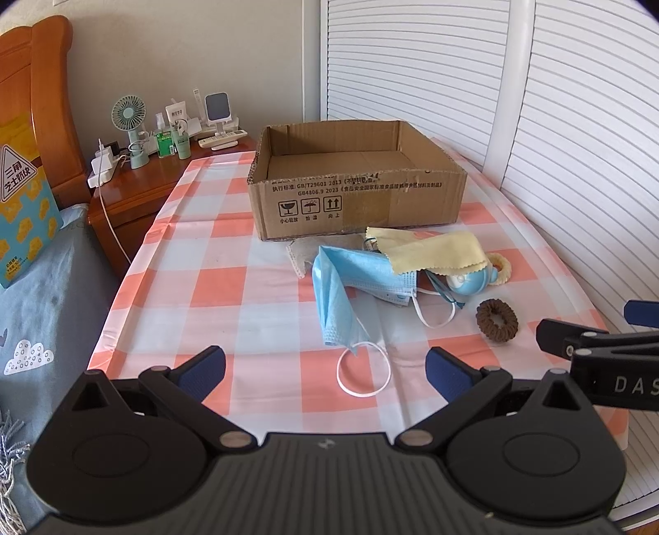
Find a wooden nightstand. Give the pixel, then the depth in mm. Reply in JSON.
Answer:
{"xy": [136, 193], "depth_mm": 584}

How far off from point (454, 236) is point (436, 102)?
500mm

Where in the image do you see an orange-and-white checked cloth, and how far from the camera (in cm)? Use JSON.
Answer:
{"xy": [214, 288], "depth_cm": 30.0}

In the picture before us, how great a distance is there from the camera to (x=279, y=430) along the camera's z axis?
0.194 m

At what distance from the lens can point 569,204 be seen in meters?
0.377

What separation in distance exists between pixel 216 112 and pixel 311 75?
44.8cm

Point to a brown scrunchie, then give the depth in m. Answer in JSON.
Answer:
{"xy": [497, 320], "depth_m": 0.256}

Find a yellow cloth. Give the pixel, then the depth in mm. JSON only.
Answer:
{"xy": [428, 251], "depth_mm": 257}

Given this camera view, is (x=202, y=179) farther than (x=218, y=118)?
No

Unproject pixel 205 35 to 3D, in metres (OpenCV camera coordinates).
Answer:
(-0.383, -0.761, 0.696)

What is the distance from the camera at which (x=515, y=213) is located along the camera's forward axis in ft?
1.310

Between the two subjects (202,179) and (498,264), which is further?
(202,179)

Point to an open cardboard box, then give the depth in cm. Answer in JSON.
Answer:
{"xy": [358, 197], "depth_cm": 32.4}

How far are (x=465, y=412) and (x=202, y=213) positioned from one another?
0.409 m

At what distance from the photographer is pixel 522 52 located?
326 millimetres

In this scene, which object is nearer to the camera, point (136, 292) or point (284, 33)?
point (136, 292)

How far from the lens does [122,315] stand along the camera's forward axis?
0.266 meters

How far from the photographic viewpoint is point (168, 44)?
0.656 meters

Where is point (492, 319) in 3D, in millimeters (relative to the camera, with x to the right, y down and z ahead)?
(156, 42, 257)

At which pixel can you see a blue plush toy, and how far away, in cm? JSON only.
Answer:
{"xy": [469, 282], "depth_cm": 26.1}

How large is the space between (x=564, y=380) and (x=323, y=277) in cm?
18.7

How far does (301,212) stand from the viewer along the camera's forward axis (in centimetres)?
32.8

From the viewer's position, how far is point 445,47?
490 millimetres
